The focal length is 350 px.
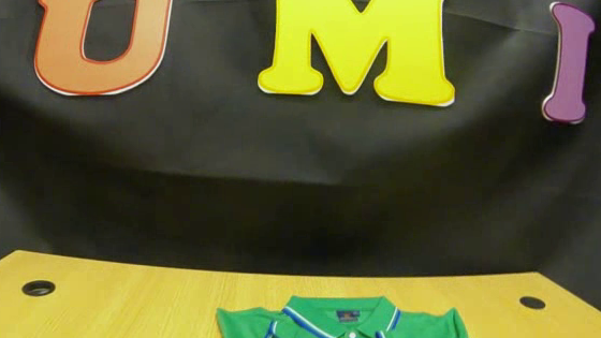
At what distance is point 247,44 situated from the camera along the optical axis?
56.1 cm

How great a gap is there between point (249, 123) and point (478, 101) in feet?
1.49

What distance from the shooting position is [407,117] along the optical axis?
0.61 metres

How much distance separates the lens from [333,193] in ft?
1.99

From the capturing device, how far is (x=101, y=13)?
20.77 inches

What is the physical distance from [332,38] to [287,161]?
265 millimetres

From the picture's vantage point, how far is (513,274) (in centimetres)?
64.9

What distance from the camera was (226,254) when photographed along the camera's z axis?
1.978ft

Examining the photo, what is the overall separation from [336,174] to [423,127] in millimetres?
195

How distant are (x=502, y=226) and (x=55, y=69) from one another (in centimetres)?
97.1

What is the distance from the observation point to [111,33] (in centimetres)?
53.3

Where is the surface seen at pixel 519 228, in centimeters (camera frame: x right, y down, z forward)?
(49.3, 12.0, 63.9)

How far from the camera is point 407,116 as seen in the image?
0.61m

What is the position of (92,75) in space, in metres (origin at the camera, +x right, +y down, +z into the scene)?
(-0.367, -0.213, 0.533)

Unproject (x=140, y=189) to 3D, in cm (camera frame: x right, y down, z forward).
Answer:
(-28.9, 3.7, 57.4)

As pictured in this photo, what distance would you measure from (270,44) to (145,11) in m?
0.25

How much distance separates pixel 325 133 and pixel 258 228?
0.733 feet

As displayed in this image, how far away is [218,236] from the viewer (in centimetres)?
59.6
